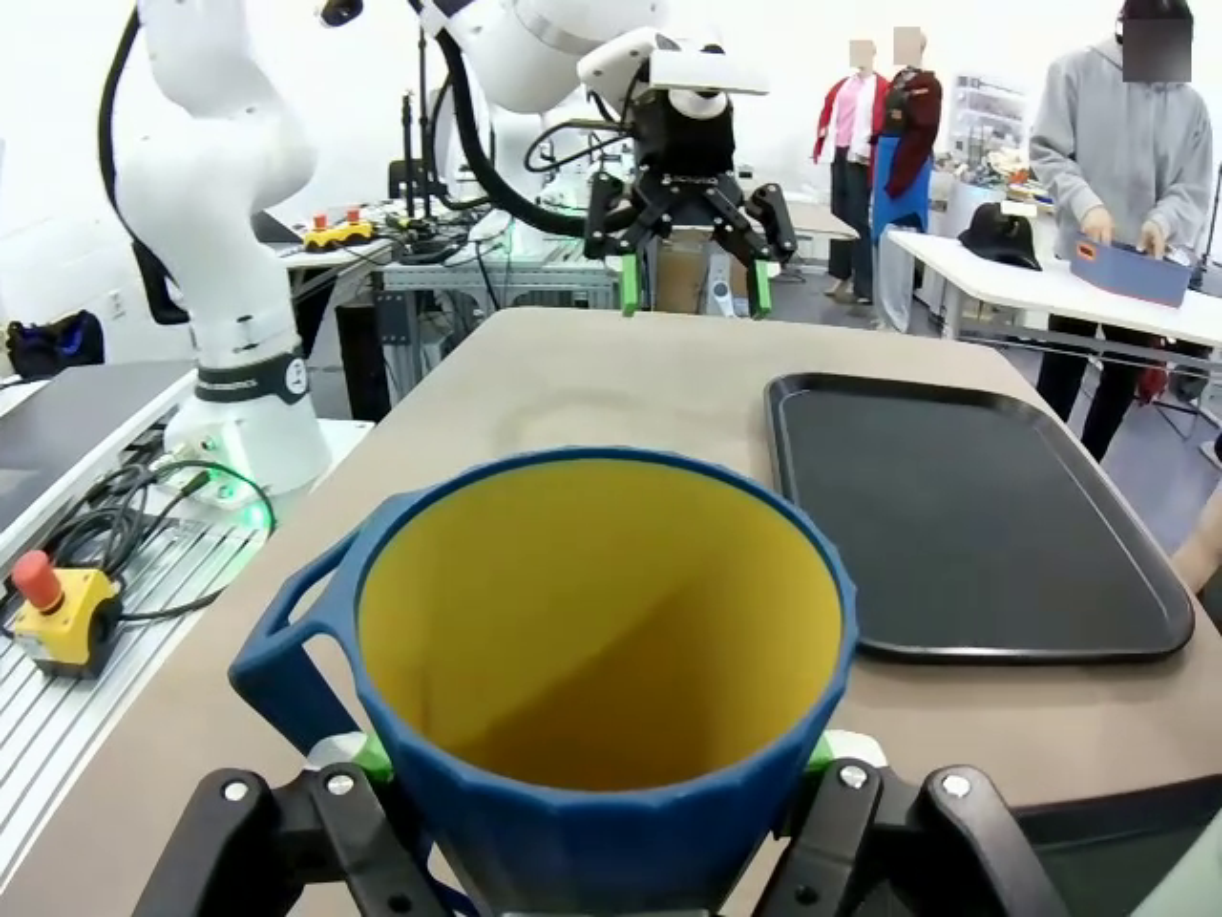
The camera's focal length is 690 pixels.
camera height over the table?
23.3 centimetres
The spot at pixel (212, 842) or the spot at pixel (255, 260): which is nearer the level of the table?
the spot at pixel (255, 260)
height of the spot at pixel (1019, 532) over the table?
0.0 centimetres
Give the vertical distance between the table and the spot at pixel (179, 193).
20.1 centimetres
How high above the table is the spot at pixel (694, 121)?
22.6 centimetres
